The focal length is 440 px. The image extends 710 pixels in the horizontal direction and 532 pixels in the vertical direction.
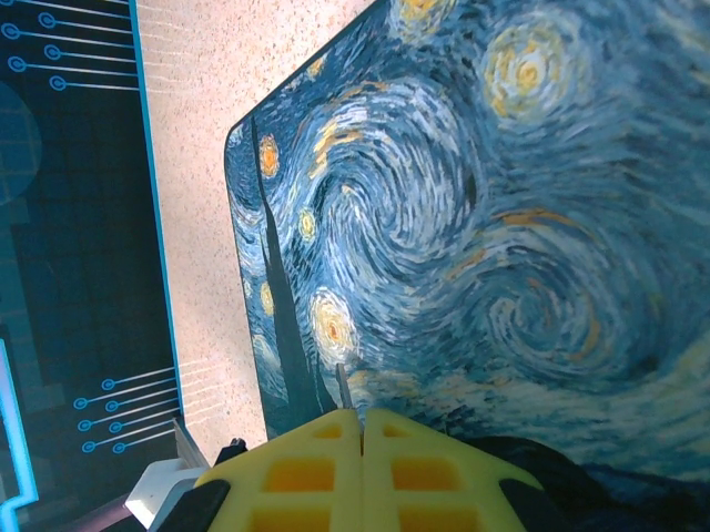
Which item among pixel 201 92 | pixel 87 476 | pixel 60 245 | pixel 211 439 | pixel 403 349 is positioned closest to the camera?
pixel 403 349

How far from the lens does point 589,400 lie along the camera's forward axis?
64 mm

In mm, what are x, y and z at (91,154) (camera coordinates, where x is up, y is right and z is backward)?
(161, -367, -596)

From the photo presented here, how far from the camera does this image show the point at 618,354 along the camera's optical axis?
60mm

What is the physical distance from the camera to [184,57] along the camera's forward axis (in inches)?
16.05

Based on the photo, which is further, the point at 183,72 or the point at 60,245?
the point at 60,245

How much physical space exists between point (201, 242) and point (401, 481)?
1.377ft

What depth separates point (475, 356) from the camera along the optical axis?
77mm

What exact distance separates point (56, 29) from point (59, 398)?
1.646ft

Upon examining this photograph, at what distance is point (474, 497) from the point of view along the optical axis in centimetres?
5.9

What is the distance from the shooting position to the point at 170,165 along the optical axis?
1.664 feet

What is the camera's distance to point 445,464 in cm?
7.0

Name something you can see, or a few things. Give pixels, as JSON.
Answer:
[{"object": "dark blue swirly night-sky-print box", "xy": [478, 222]}]

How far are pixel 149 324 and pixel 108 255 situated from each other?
12.3 centimetres

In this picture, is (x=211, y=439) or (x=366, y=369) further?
(x=211, y=439)

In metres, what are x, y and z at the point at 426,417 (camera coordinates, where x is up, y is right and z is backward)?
(-0.030, 0.014, -0.089)

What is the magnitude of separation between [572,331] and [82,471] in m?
0.802

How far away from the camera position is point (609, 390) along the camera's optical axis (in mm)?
62
